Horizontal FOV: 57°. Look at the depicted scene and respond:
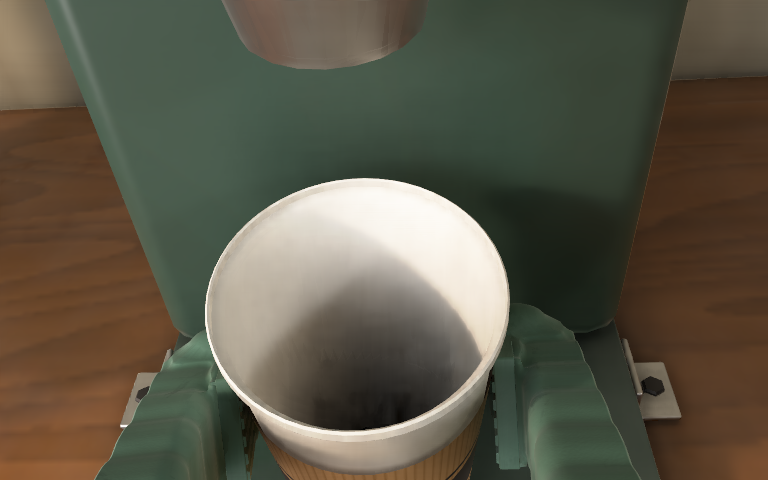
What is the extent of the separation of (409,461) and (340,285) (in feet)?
0.26

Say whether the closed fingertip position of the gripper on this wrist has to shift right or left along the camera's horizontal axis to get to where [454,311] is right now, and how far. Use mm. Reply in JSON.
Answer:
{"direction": "right", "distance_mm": 26}

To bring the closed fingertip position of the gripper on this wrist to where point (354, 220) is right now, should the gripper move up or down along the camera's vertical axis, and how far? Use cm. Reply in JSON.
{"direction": "up", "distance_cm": 5.1}

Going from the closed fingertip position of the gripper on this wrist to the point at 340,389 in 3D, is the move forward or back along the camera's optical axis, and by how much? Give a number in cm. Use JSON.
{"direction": "forward", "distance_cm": 2.9}

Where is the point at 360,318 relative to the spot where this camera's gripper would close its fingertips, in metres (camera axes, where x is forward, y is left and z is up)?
(0.014, 0.004, 0.018)

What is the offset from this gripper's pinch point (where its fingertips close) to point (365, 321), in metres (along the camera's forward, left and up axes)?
(0.015, 0.002, 0.017)

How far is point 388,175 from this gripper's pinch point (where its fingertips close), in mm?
71

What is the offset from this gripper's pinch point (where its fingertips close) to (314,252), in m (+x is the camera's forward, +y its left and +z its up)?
(-0.006, 0.018, 0.041)

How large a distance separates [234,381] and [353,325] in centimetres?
8.7

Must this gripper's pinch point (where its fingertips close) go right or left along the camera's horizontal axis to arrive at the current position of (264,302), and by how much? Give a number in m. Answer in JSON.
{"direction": "left", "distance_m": 0.032}

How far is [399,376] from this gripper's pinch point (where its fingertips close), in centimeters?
3.1

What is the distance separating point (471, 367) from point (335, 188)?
0.07 m

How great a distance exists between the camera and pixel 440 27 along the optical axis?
21.2 centimetres

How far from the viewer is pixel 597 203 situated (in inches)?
10.03

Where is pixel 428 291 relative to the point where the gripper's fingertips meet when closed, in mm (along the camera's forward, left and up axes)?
(-3, -18, 29)

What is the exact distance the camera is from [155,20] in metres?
0.21

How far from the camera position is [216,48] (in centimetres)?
21.8

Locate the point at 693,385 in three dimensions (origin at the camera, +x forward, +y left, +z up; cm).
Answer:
(31.4, -13.7, -6.4)

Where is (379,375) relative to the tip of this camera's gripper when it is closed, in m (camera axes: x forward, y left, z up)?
(0.031, -0.002, -0.004)

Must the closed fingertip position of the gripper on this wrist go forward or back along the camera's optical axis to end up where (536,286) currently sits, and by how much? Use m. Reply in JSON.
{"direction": "forward", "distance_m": 0.055}
